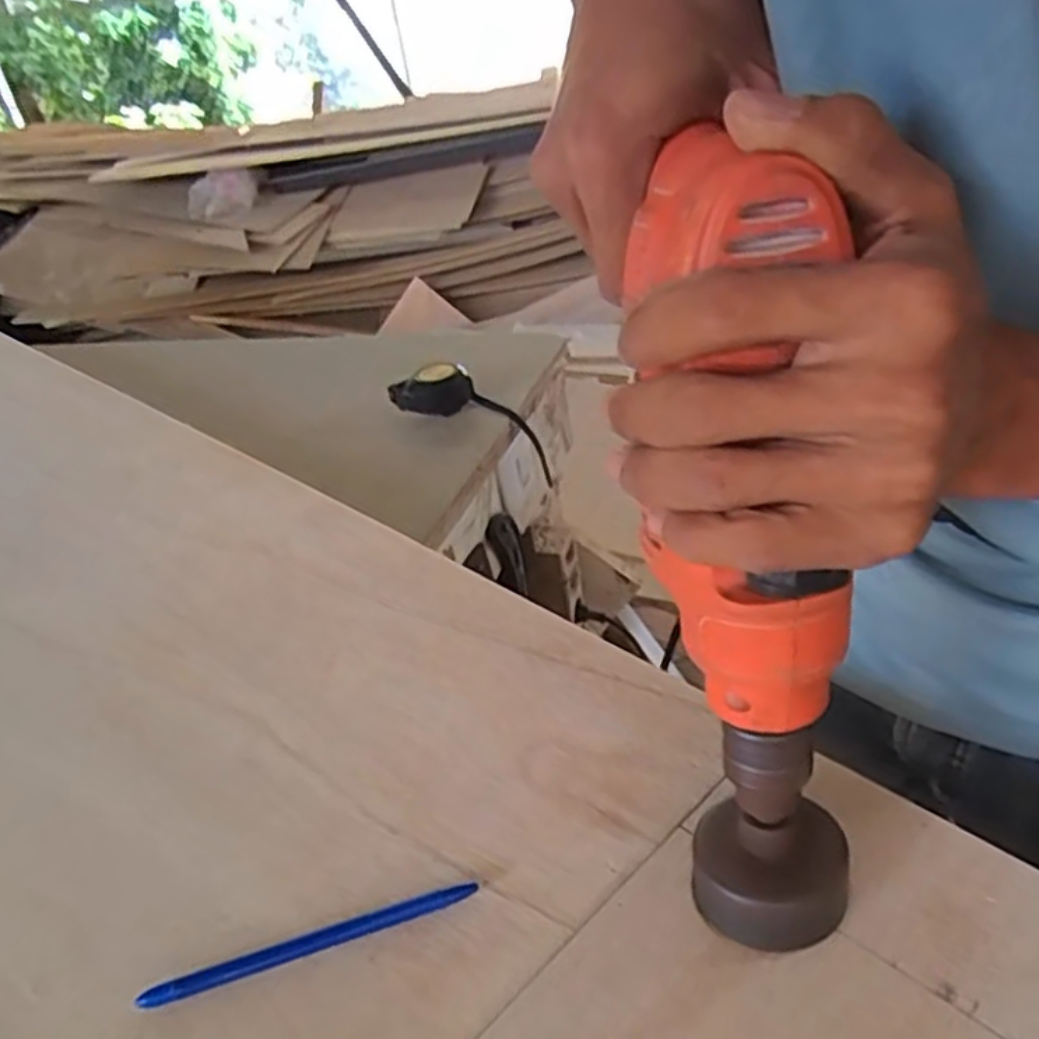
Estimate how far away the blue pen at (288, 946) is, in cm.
34.9
